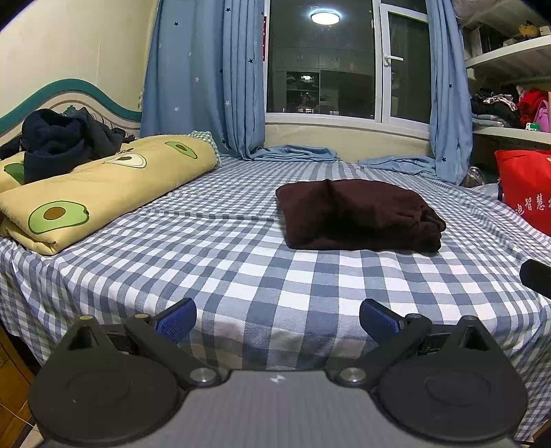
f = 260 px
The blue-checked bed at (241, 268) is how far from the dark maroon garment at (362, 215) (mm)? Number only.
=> 191
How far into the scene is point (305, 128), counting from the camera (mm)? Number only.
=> 1549
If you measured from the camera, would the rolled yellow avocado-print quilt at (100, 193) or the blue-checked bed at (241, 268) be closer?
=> blue-checked bed
